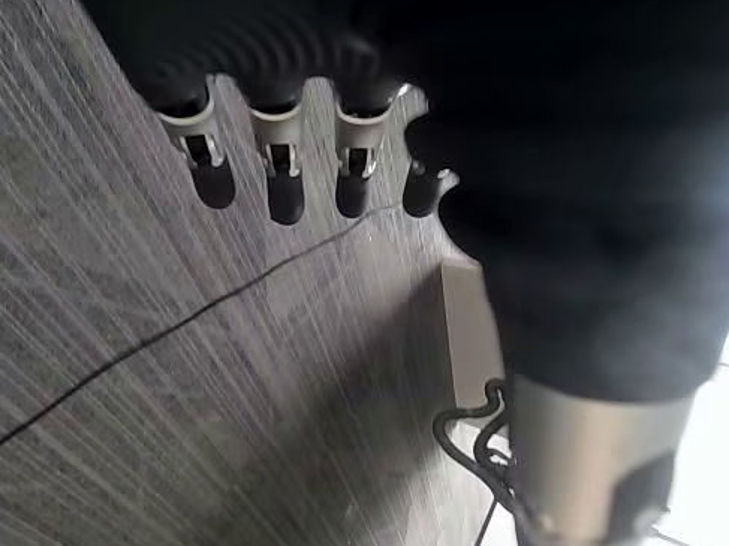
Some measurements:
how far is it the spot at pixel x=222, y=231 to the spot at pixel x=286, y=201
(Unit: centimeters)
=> Approximately 79.2 centimeters.
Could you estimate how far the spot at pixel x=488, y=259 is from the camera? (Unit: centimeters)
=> Around 6.3 centimeters.
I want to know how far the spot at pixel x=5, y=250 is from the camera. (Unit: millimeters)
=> Close to 618 millimeters.
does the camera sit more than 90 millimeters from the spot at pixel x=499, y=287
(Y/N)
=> N
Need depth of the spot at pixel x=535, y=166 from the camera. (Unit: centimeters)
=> 5.5 centimeters or so.
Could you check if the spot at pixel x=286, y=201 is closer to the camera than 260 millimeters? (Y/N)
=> Y
